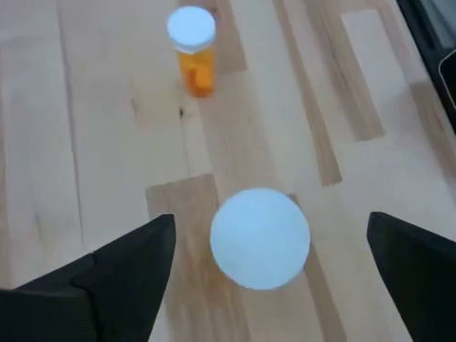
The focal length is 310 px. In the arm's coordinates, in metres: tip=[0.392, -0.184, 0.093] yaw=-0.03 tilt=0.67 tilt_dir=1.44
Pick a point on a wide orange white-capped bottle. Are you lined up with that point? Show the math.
Wide orange white-capped bottle: at (259, 238)
Spot straight below the gripper: (261, 237)
Gap right in the image ≈ -0.001 m
Gap up in the image ≈ -0.001 m
Image right, in the arm's axes = (cos(yaw), sin(yaw)) = (cos(-0.03), sin(-0.03)) = (1.000, -0.030)
Image up, in the arm's axes = (-sin(yaw), cos(yaw)) = (0.030, 1.000)
Move = gap right · image right + gap up · image up = -0.001 · (1.000, -0.030) + (-0.001) · (0.030, 1.000) = (-0.001, -0.001) m
Target = tip + move = (0.392, -0.184) + (-0.001, -0.001) = (0.391, -0.185) m
Distance to move = √((-0.001)² + (-0.001)²) = 0.001 m
Lined up (within 0.02 m)? 0.001 < 0.02, so yes
